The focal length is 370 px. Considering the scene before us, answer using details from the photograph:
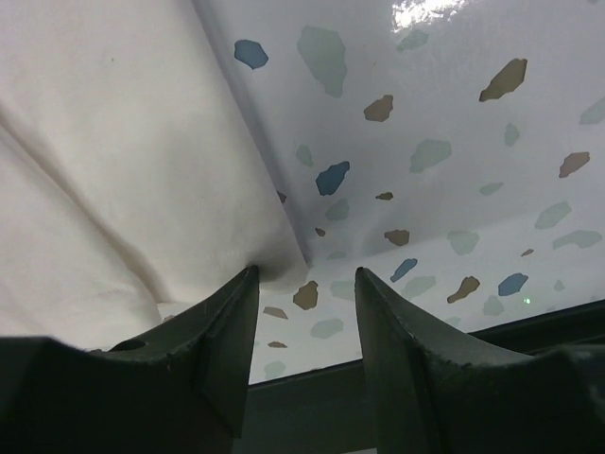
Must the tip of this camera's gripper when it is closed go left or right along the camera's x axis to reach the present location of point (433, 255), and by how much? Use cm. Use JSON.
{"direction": "right", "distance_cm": 5.5}

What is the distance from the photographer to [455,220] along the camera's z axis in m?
0.148

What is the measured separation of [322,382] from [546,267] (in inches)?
5.43

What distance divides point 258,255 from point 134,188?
55mm

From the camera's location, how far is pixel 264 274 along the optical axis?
16.4 cm

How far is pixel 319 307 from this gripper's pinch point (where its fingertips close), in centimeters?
3.9

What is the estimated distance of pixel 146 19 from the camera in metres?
0.101

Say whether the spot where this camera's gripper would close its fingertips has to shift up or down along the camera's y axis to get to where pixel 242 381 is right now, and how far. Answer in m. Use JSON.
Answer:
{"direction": "down", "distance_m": 0.028}

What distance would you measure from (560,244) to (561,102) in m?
0.066

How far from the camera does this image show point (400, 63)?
0.109 m

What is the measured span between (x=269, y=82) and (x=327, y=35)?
0.071 feet

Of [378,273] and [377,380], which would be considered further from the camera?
[378,273]

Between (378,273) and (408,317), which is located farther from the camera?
(378,273)

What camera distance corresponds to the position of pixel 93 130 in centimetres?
12.2

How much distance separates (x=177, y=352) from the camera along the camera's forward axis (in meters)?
0.067

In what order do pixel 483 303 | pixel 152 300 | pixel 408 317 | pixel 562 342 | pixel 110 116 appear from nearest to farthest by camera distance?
1. pixel 562 342
2. pixel 408 317
3. pixel 110 116
4. pixel 152 300
5. pixel 483 303

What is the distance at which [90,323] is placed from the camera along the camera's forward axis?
0.158 metres

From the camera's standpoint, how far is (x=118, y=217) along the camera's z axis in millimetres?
145

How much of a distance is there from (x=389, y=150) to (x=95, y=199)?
0.363 ft

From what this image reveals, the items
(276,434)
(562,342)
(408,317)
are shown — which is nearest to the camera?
(562,342)

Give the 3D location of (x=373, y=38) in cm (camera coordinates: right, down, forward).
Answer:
(1.8, -5.5, 10.5)

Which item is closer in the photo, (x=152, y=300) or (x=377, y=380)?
(x=377, y=380)

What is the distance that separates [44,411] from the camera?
0.117ft

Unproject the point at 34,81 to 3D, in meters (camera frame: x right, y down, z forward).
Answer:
(-0.084, -0.046, 0.112)

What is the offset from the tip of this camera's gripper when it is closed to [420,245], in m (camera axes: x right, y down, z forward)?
(0.048, -0.013, 0.007)

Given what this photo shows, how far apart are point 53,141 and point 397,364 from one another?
0.424 ft

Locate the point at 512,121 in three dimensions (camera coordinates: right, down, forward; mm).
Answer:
(66, -36, 121)
